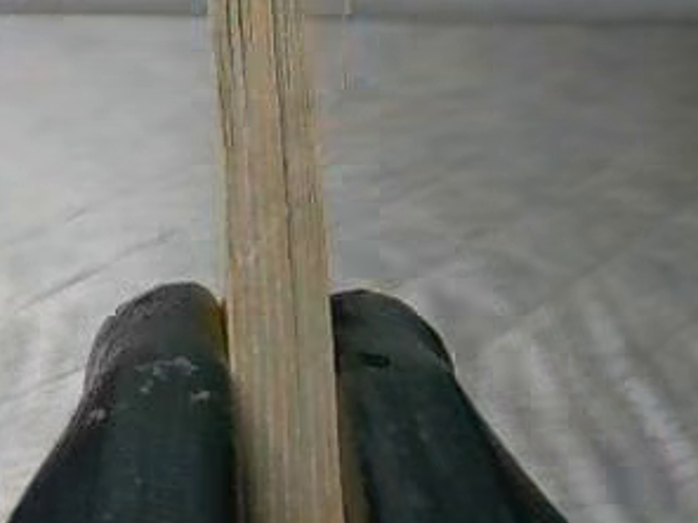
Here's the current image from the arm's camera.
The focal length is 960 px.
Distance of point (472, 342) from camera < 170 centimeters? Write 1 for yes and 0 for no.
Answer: 1
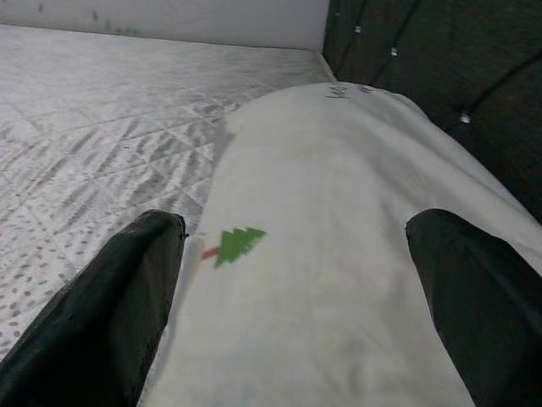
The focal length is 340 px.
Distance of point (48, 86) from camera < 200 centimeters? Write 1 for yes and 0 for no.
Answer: 1
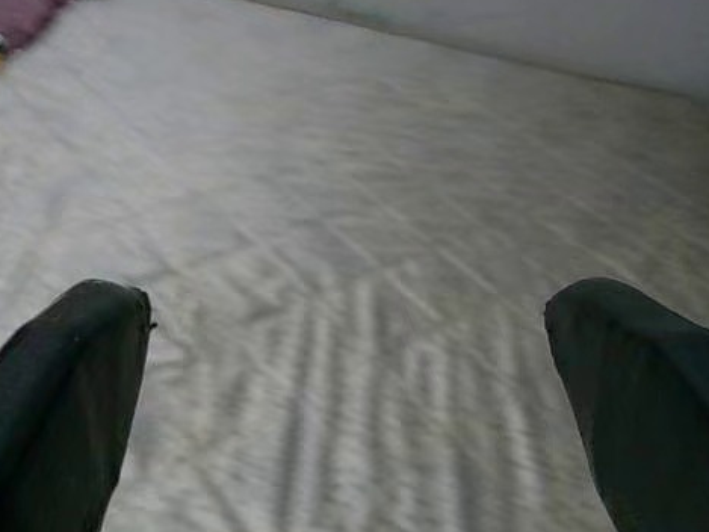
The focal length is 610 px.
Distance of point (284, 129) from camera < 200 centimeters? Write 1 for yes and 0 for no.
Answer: 1
